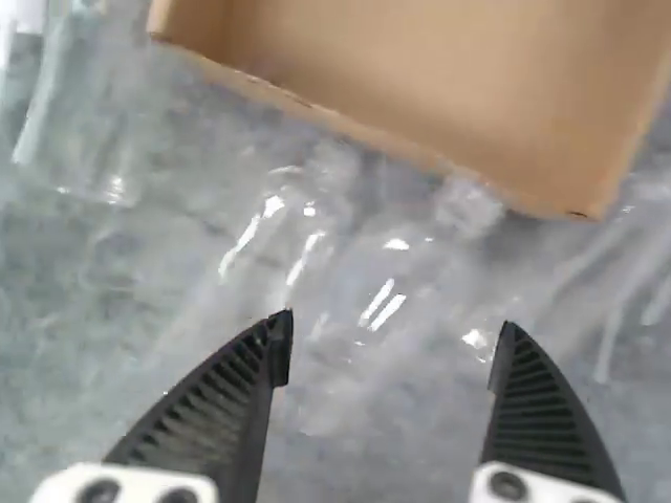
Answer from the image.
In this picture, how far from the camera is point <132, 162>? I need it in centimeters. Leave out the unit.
20.4

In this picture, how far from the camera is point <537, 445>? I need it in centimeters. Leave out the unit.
8.2

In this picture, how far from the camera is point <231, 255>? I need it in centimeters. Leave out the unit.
20.8

